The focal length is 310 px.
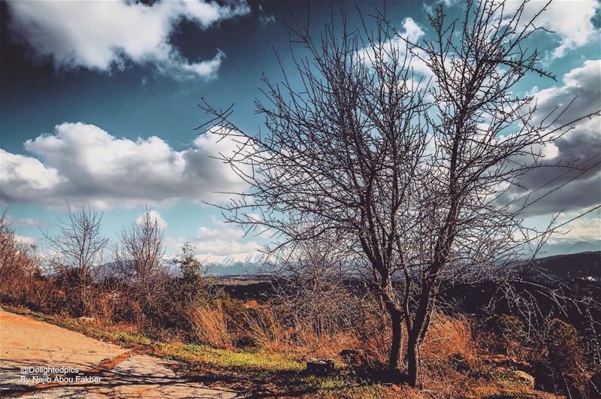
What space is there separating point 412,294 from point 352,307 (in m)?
1.03

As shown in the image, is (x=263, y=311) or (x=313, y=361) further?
(x=263, y=311)

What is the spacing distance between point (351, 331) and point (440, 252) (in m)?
4.39

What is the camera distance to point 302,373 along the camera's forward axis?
5.44m

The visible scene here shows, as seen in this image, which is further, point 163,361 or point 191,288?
point 191,288

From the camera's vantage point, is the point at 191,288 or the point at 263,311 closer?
the point at 263,311

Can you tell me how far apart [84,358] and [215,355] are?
2.57m

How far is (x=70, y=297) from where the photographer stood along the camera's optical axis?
12883mm

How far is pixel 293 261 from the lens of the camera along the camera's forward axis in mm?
6520

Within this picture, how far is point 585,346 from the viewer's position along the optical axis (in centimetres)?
723

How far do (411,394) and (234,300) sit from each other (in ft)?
59.0

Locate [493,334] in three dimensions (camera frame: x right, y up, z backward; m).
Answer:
(5.59, -3.90, -9.04)

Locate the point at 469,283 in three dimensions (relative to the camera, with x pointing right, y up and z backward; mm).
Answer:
(2186, -1086, -4020)

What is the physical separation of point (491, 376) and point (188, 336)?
8310 mm

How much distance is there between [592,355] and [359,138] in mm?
8318

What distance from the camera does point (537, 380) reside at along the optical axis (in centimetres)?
698

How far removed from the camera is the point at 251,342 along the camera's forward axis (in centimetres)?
975

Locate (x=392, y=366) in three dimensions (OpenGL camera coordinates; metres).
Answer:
(1.44, -2.61, -4.88)

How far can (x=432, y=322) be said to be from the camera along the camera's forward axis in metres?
5.07

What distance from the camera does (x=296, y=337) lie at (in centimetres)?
945

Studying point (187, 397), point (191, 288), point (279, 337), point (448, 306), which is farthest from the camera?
point (191, 288)

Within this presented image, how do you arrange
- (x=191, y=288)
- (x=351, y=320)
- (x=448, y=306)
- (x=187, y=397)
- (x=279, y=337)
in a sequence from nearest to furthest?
(x=187, y=397) < (x=448, y=306) < (x=351, y=320) < (x=279, y=337) < (x=191, y=288)

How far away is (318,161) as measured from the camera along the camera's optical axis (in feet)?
13.2
